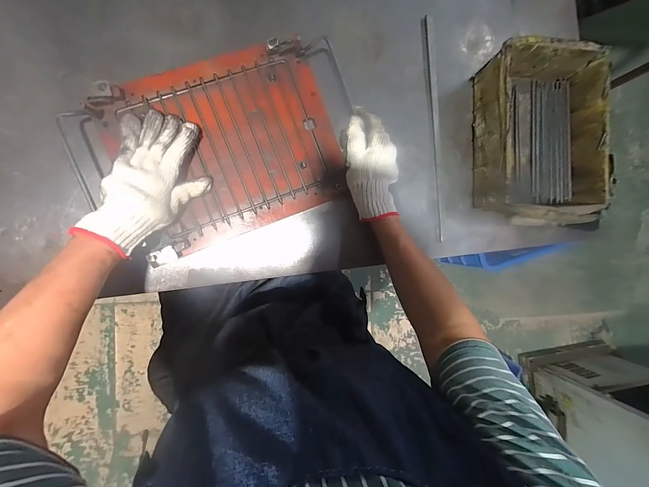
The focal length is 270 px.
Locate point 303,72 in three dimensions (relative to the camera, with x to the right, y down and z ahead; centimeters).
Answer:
(-3.1, -25.0, 40.2)

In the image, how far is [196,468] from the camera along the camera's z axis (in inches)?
7.56

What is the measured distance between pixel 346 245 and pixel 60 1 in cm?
49.6

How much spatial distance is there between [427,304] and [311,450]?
0.218 meters

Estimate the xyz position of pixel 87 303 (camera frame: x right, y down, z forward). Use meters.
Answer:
(-0.244, 0.062, 0.283)

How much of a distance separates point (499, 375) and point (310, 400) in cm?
19.1

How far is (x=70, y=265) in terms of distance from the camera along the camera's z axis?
278 millimetres

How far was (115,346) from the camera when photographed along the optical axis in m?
1.026

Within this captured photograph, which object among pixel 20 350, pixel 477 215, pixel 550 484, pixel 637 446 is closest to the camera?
pixel 550 484

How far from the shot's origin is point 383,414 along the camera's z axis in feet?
0.748

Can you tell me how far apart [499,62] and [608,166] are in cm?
22.4

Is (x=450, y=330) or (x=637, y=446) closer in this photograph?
(x=450, y=330)

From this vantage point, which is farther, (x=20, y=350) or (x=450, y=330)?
(x=450, y=330)

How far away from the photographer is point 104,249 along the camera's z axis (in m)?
0.299

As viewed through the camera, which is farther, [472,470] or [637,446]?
[637,446]

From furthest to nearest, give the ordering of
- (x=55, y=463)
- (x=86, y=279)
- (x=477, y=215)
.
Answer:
(x=477, y=215) > (x=86, y=279) > (x=55, y=463)

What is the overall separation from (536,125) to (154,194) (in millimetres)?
599

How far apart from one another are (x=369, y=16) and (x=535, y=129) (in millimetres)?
334

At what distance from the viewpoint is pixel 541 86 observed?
0.464 meters

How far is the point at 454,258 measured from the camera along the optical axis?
1079 mm

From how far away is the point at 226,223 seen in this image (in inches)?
15.53

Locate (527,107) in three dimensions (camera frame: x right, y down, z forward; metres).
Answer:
(0.348, -0.234, 0.471)

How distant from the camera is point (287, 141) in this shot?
0.403 meters
